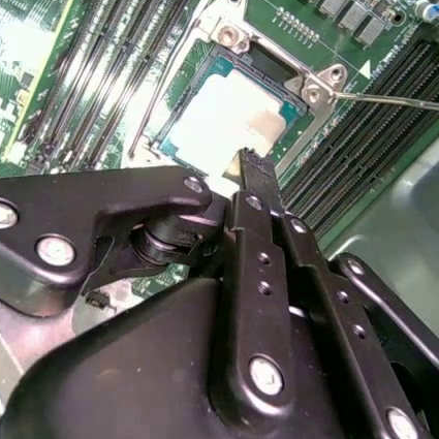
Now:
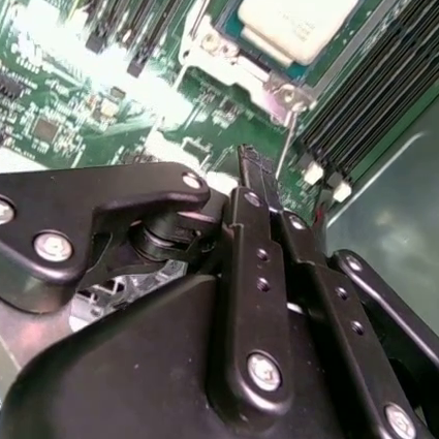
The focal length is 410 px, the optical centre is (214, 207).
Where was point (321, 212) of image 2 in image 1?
hidden
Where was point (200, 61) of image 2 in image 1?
hidden
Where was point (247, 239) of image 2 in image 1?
on the gripper
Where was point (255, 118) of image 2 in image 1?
hidden
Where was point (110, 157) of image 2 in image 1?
hidden
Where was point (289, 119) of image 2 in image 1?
hidden
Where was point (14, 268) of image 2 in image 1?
on the gripper
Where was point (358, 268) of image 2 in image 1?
on the gripper
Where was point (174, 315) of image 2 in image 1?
on the gripper
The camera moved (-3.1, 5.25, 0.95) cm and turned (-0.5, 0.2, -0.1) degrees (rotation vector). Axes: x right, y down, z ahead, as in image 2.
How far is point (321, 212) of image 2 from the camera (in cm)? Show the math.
In image 1: hidden, so can't triangulate
Estimated depth ≈ 21.7 cm
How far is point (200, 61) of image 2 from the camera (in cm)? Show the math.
In image 1: hidden, so can't triangulate
Estimated depth ≈ 19.6 cm
